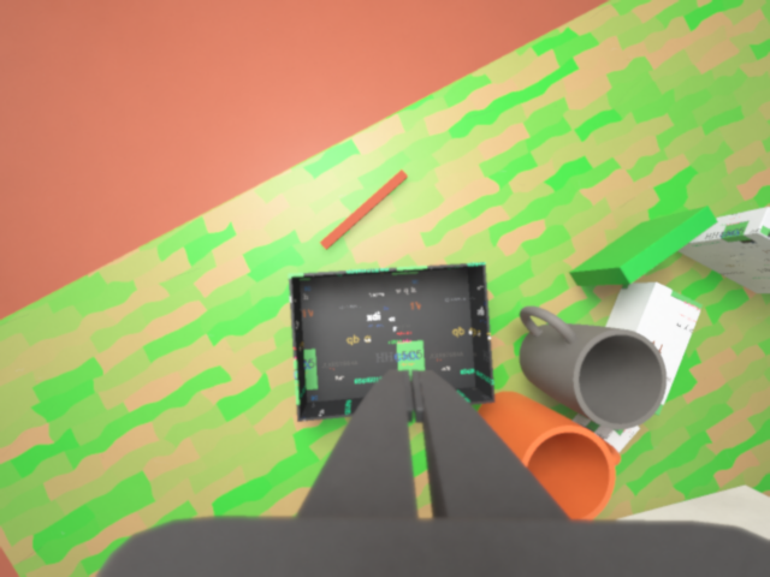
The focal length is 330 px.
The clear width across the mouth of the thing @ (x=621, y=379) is 7.4 centimeters.
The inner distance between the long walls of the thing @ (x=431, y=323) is 13.0 centimeters.
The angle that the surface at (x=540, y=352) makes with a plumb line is 3°.
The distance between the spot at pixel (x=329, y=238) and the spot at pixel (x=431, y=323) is 14.2 centimeters.
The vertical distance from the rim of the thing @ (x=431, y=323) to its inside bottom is 4.6 centimeters.
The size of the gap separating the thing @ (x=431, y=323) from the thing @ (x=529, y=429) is 1.4 centimeters.
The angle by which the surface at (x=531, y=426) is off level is 89°.
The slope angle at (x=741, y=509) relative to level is 90°.
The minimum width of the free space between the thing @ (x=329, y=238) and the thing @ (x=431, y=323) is 2.6 centimeters.
